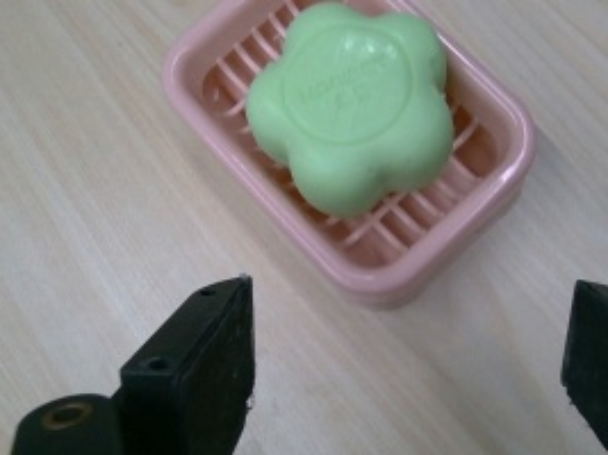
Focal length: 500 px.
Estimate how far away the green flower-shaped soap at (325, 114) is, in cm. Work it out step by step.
True size ~ 6.2 cm
Opposite edges: (259, 142), (446, 63)
Size in the image = sqrt((446 - 259)**2 + (142 - 63)**2) = 203 px
Depth = focal length * true size / size in the image = 500 * 6.2 / 203 = 15.3 cm
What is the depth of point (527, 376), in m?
0.176
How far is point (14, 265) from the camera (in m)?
0.204
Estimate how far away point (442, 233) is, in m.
0.157
